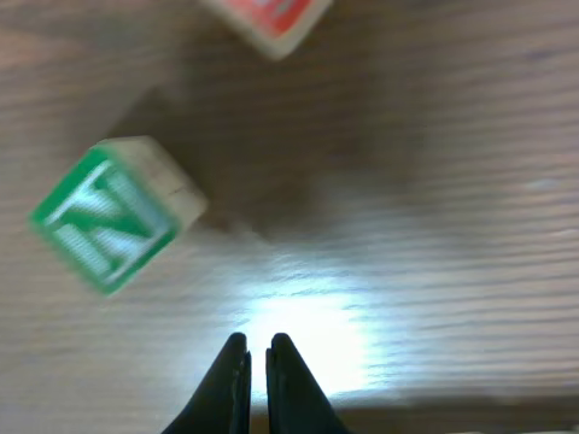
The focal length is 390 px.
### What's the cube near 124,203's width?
3.8 cm

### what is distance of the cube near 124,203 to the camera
9.2 cm

